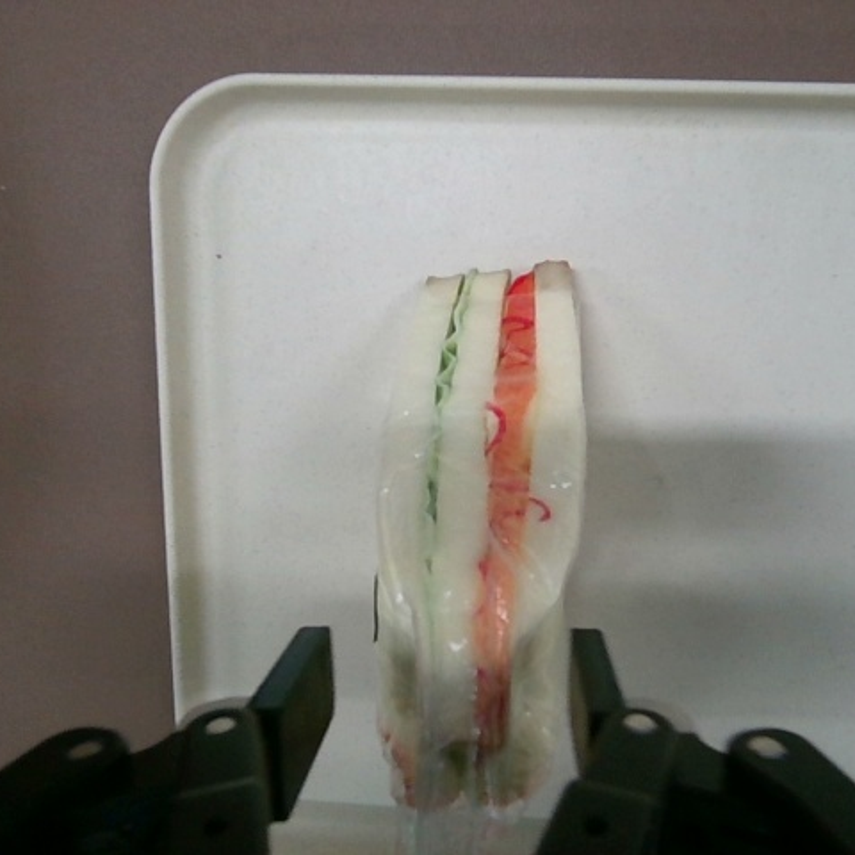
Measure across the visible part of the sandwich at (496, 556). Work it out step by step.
True size ≈ 4.4 cm
Opposite edges: (380, 554), (573, 558)
Size in the image = sqrt((573 - 380)^2 + (558 - 554)^2) = 193 px
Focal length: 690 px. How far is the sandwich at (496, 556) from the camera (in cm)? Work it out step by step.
Distance = focal length * true size / size in the image = 690 * 4.4 / 193 = 15.7 cm
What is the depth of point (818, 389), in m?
0.217
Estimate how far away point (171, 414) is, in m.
0.225
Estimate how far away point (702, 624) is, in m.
0.233
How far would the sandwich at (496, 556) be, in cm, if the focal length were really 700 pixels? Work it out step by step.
Distance = focal length * true size / size in the image = 700 * 4.4 / 193 = 16.0 cm
